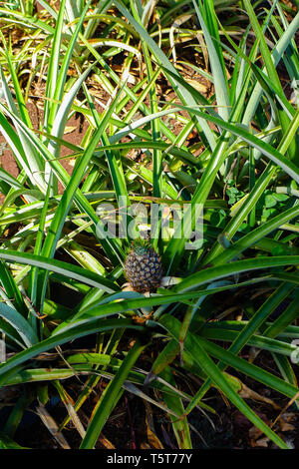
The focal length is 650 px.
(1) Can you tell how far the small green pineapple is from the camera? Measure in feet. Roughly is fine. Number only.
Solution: 6
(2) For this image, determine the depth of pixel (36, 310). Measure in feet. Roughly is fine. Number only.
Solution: 6
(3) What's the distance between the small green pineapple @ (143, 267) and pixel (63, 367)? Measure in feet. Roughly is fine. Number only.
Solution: 1
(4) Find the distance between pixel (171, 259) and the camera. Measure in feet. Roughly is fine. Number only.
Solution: 6
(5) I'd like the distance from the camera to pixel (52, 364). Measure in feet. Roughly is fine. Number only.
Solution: 6
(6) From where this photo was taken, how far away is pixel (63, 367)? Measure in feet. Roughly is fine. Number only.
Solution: 6
